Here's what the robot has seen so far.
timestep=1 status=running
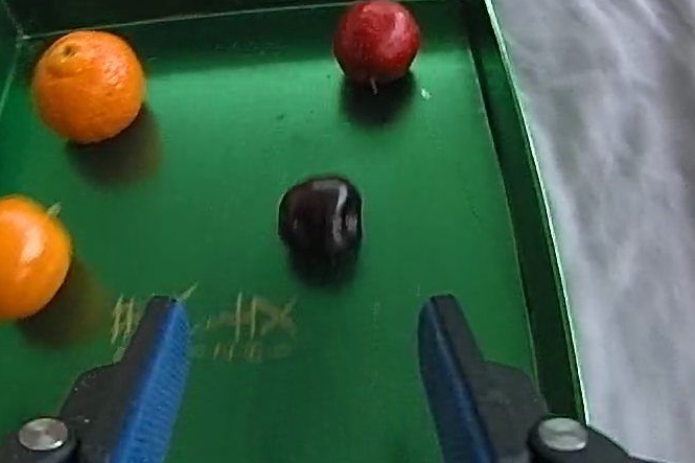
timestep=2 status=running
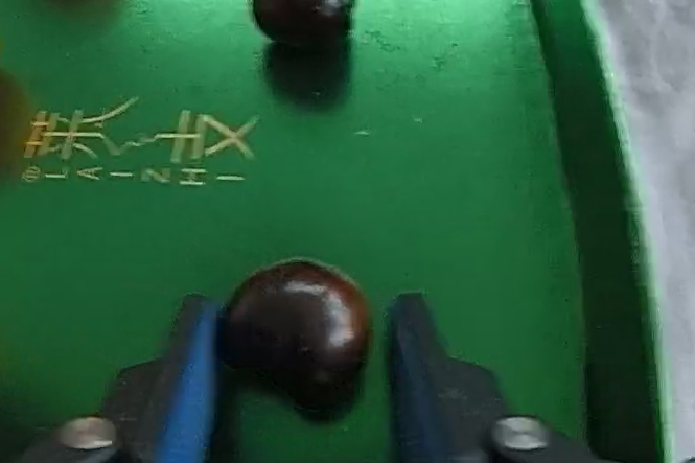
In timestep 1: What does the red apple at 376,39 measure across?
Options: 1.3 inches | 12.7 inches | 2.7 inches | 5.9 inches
1.3 inches
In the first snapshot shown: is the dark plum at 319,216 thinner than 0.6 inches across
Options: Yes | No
No
